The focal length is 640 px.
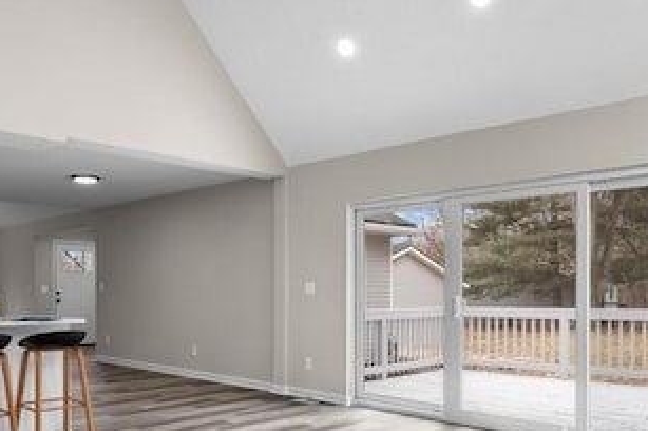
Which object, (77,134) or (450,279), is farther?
(450,279)

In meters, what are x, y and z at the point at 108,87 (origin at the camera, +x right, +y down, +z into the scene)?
(-1.73, -1.02, 4.96)

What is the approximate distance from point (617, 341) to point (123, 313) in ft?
20.0

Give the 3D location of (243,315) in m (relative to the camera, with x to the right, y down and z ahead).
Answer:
(-0.94, 1.15, 7.17)

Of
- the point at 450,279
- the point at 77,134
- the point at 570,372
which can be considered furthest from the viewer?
the point at 570,372

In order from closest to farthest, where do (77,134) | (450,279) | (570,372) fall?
(77,134) < (450,279) < (570,372)

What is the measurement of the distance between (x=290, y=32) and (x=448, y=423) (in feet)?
11.6

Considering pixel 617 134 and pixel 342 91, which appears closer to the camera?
pixel 617 134

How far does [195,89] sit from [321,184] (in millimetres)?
1637

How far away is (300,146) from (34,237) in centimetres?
658

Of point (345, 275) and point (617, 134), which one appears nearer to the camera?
point (617, 134)

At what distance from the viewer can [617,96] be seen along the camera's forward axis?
4787 millimetres

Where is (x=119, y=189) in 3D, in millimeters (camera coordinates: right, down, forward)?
(-2554, -321, 7637)

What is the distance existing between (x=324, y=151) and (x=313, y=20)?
1.58 metres

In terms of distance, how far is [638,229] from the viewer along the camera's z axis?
530cm

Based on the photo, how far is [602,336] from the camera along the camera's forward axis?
5.53 m

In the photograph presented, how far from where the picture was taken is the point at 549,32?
4.51m

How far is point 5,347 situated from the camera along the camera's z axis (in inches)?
170

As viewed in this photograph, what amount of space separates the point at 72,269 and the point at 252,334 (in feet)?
17.8

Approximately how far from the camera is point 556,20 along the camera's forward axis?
14.5ft

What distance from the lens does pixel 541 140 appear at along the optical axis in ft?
17.0

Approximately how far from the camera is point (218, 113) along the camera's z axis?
598 cm

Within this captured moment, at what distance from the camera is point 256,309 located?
7047 mm
